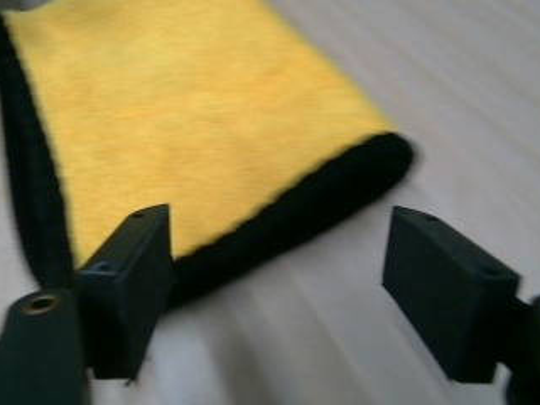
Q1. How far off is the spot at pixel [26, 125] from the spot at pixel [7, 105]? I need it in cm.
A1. 2.3

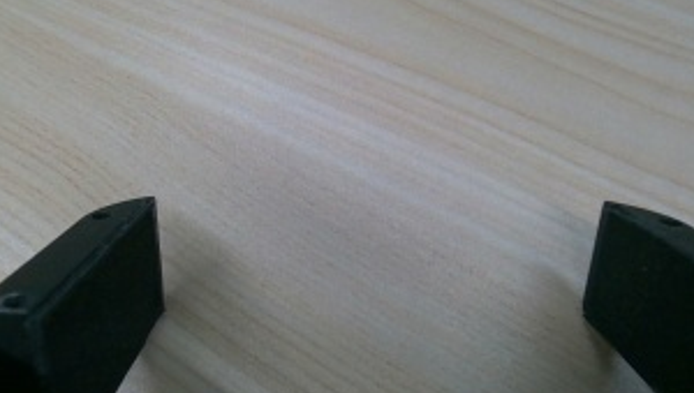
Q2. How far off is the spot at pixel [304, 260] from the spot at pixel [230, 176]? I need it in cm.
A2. 2.6

